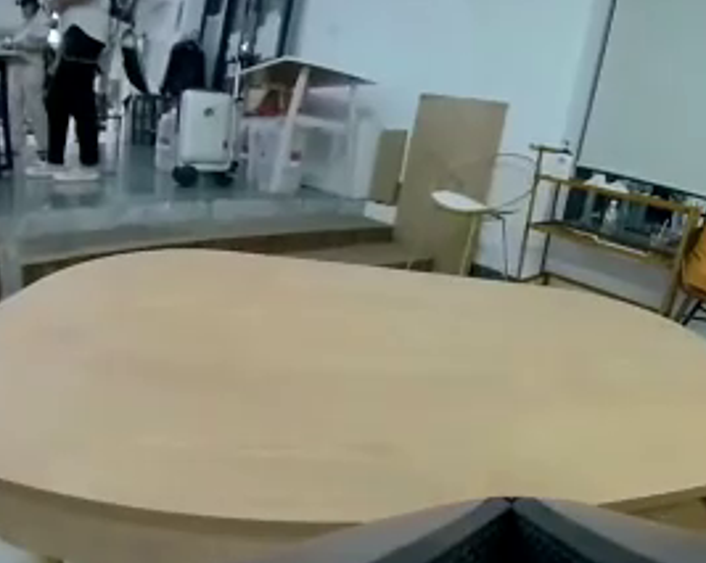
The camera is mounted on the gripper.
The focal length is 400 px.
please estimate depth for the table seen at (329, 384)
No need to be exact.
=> 0.4 metres
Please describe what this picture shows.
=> The picture shows a large, empty, rounded table in a room, with people standing near a white suitcase on a raised floor behind it and a metal-framed shelf to the right.
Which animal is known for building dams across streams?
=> The beaver
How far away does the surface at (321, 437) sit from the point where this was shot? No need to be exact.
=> 0.3 metres
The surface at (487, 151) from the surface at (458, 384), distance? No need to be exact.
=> 2.0 metres
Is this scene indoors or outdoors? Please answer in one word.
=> Indoors
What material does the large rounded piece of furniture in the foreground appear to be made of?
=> It appears to be made of light-coloured wood.
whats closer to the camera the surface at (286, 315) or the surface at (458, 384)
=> the surface at (458, 384)
